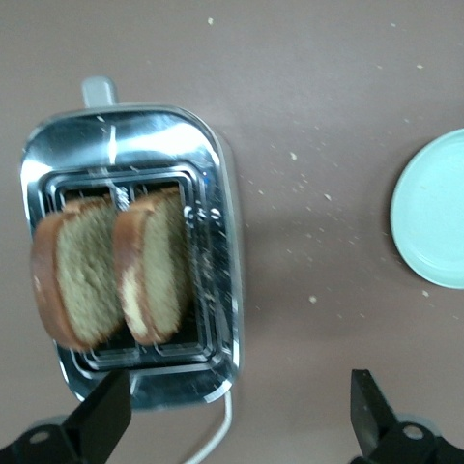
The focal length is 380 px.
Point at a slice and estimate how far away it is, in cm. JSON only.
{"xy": [151, 250], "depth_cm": 24.6}
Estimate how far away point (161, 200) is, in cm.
26.9
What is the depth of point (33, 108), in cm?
42.6
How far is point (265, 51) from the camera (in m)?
0.426
